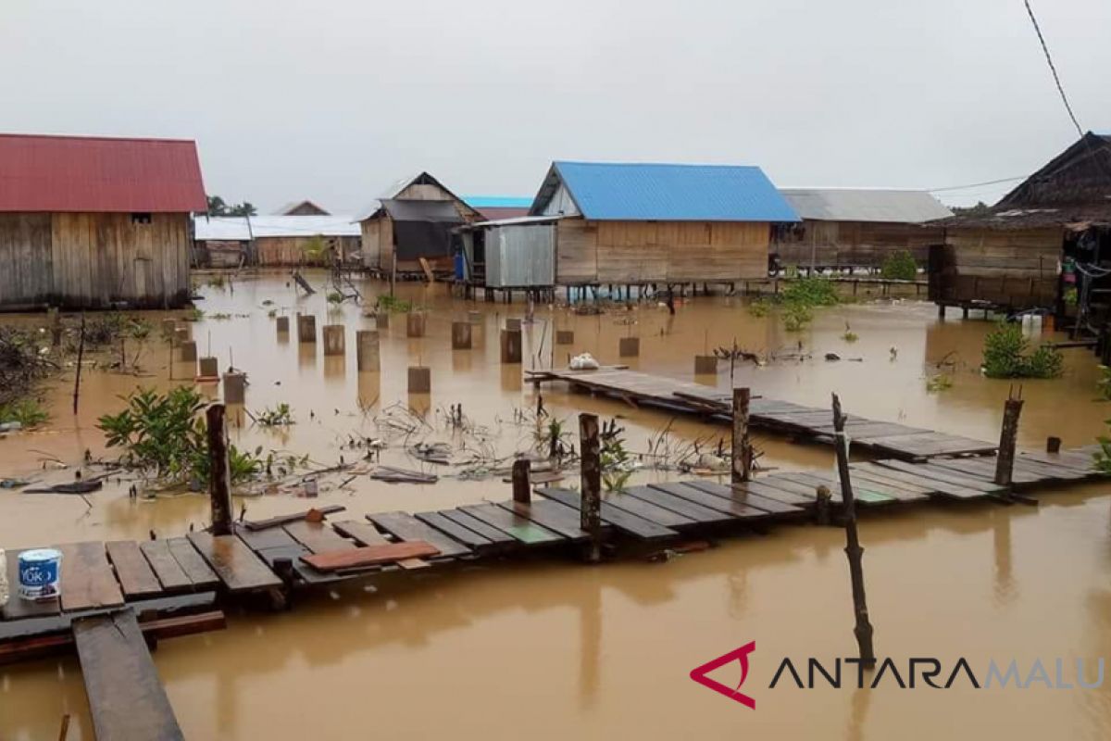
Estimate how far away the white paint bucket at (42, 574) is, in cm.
609.8
